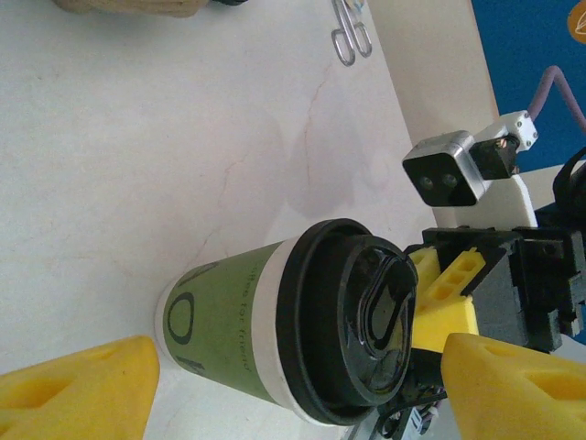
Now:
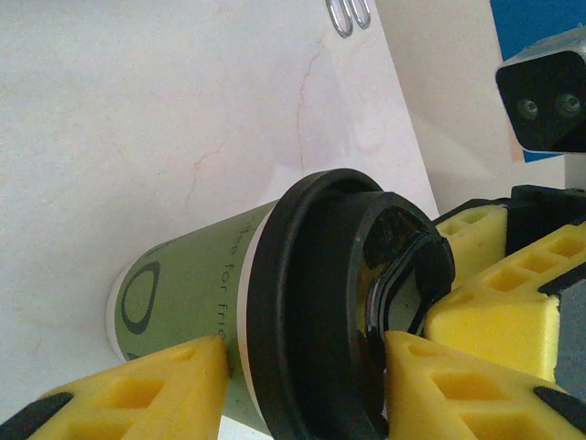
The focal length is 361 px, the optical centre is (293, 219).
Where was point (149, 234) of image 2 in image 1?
[195, 217]
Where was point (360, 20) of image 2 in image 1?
[362, 50]
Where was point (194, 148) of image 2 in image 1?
[226, 157]
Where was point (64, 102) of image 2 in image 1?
[142, 124]
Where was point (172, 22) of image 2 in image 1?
[212, 64]
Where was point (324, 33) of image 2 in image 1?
[330, 63]
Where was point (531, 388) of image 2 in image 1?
on the gripper
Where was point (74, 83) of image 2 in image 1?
[149, 111]
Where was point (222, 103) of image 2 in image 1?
[247, 122]
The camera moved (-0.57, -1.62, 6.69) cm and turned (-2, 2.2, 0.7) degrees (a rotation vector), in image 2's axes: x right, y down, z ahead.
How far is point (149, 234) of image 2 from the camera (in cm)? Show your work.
Same point in image 1: (195, 217)
Lens distortion: small
Without the rotation = (195, 217) rotated by (2, -2.2, -0.7) degrees = (180, 206)
Shift in x = 180 − 149 = 31 px
Pixels from centre = 180 − 293 = -113 px
Depth = (focal length × move right − pixels from centre × move ahead) / shift = (361 × (-0.57) − (-113) × 6.69) / 31 = (-205.77 − (-755.97)) / 31 = 550.2 / 31 = 17.7 cm
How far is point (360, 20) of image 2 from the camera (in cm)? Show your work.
Same point in image 1: (362, 50)
Lens distortion: small
Without the rotation = (362, 50) rotated by (2, -2.2, -0.7) degrees = (347, 35)
Shift in y = 35 − 20 = 15 px
Pixels from centre = 35 − 219 = -184 px
Depth = (focal length × move down − pixels from centre × move ahead) / shift = (361 × (-1.62) − (-184) × 6.69) / 15 = (-584.82 − (-1230.96)) / 15 = 646.14 / 15 = 43.1 cm
